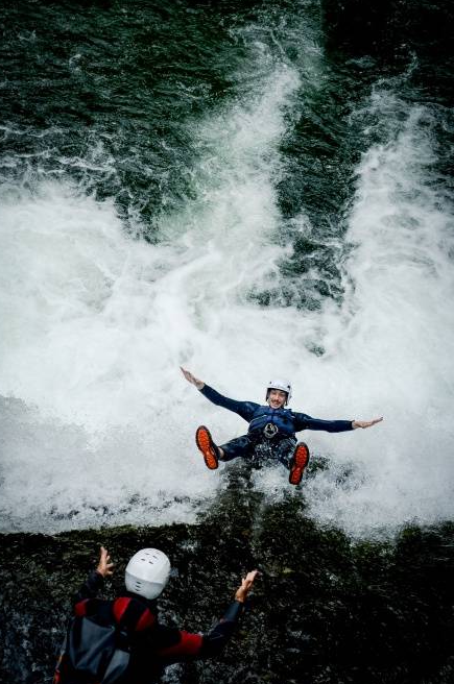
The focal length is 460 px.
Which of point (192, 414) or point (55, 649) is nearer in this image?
point (55, 649)

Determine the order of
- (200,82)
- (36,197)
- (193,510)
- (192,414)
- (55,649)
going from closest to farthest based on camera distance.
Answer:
1. (55,649)
2. (193,510)
3. (192,414)
4. (36,197)
5. (200,82)

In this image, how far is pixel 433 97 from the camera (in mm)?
12466

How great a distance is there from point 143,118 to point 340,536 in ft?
34.6

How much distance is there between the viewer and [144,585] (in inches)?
119

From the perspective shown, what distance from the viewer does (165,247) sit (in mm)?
9958

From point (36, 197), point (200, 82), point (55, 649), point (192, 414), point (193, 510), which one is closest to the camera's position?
point (55, 649)

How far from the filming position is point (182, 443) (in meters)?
6.70

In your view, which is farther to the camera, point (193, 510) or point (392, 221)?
point (392, 221)

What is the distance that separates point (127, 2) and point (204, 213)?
7.69 metres

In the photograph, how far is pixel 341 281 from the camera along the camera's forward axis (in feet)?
32.3

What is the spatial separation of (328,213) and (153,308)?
4.79 m

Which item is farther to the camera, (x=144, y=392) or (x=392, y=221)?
(x=392, y=221)

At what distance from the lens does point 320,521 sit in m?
5.61

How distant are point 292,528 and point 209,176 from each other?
8.39m

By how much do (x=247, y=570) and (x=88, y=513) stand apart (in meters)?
1.98

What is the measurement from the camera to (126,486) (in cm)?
584

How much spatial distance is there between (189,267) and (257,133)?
14.9ft

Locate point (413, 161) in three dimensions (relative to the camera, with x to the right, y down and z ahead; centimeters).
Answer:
(473, -458, 1160)

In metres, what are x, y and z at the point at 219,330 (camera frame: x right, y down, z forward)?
(-0.14, -0.23, 8.89)

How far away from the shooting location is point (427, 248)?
1035 centimetres

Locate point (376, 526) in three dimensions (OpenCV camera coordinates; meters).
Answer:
(1.84, 2.27, 5.61)

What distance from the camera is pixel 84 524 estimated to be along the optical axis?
207 inches
